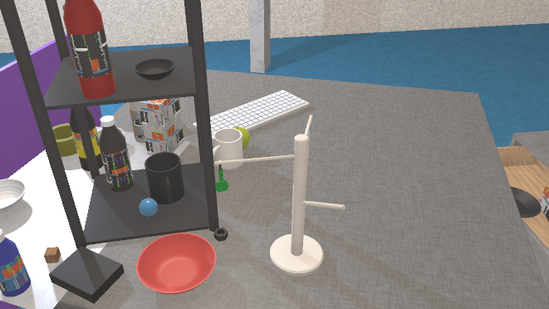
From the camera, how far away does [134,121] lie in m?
1.210

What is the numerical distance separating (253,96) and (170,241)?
2.358 feet

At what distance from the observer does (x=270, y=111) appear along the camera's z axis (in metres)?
1.368

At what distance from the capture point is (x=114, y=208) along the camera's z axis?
99.8 cm

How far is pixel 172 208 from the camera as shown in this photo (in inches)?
39.40

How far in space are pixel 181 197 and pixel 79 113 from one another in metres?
0.305

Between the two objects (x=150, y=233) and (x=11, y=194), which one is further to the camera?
(x=11, y=194)

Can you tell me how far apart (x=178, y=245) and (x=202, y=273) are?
0.084 m

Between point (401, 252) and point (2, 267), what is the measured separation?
746 mm

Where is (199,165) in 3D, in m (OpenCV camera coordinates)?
(-0.194, 0.029, 1.142)

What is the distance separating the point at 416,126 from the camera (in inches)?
52.31

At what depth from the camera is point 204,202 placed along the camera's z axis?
1.022 m

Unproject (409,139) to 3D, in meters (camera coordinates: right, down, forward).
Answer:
(0.374, -0.041, 1.267)

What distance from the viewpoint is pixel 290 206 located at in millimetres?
1025

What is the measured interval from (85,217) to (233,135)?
414 millimetres

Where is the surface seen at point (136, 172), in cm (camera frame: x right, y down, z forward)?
(-35.2, 4.6, 111.6)

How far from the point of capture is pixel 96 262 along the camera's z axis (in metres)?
0.844

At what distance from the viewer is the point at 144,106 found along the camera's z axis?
1110mm

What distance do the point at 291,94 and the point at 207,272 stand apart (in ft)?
2.587
